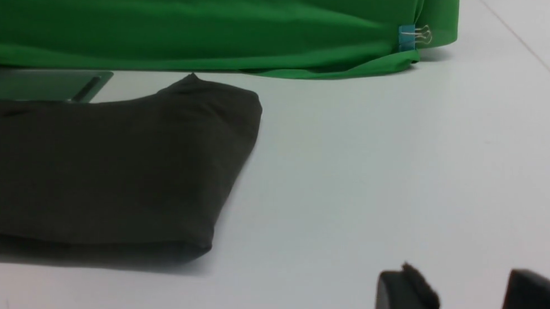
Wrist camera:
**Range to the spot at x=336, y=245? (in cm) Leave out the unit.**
37.1

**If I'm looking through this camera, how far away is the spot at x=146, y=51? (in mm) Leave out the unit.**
676

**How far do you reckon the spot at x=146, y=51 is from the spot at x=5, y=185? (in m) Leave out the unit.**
0.313

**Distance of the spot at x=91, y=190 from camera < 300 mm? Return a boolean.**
False

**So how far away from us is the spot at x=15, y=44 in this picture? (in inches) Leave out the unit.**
27.0

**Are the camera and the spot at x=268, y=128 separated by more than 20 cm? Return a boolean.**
True

